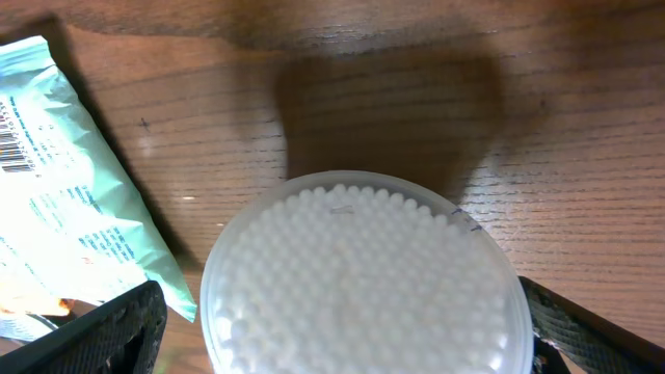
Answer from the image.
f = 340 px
Question: Suppose a grasp at the current spot misses the green packet at (84, 249). Seen from the camera, which side of the green packet at (84, 249) did the empty grasp land on, right or left?
[A] left
[B] right
Answer: B

Question: Which side of the gripper, left or right, faces toward the green packet at (84, 249) in the camera image?
[A] right
[B] left
Answer: B

